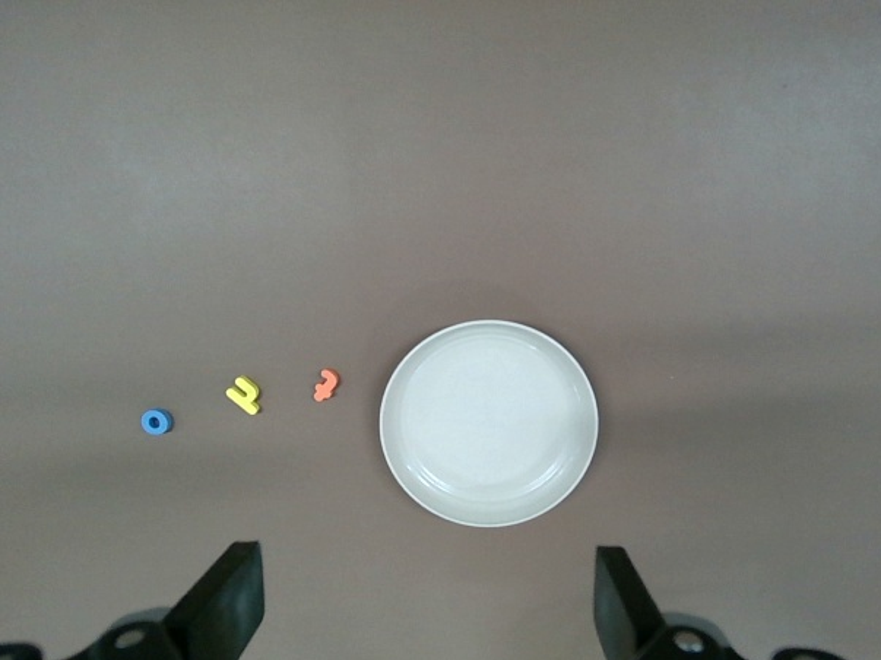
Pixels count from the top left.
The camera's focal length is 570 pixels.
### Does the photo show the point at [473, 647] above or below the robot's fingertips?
Below.

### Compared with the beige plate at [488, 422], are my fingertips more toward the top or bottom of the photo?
Bottom.

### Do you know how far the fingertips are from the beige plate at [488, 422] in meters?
0.371 metres.

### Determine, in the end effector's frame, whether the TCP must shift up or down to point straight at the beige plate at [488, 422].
Down.

